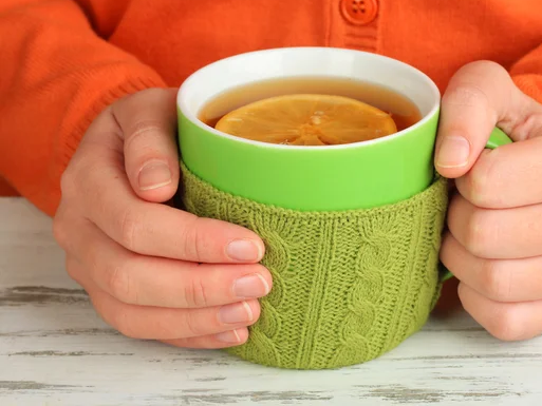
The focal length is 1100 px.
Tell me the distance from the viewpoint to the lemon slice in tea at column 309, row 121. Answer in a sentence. From where the picture was taken, the lemon slice in tea at column 309, row 121 is about 38.9 cm away.
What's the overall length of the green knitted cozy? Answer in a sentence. The span of the green knitted cozy along its longest direction is 9.1 cm.
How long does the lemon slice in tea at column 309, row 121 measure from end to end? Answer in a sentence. In the real world, the longest dimension of the lemon slice in tea at column 309, row 121 is about 6.2 cm.
